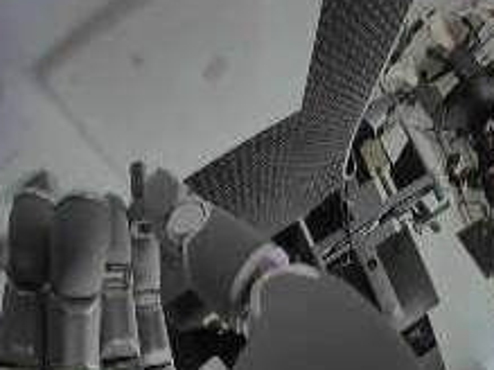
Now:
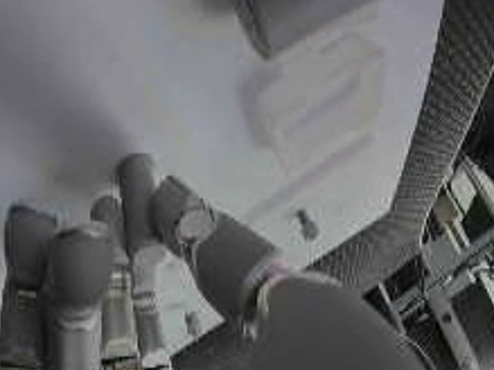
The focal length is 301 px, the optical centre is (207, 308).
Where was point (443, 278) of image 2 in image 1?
[368, 224]
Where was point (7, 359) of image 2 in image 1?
on the gripper
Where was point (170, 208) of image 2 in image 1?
moved
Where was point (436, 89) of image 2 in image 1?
out of view
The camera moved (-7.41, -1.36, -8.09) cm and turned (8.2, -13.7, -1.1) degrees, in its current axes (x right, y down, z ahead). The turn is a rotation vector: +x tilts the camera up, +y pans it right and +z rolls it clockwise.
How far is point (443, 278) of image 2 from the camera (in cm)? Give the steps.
Match in image 1: (368, 224)
Lens distortion: too large to triangulate
Estimated depth ≈ 105.6 cm
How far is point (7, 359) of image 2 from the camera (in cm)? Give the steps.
Match in image 1: it moves with the camera, so can't triangulate
Estimated depth ≈ 7.6 cm
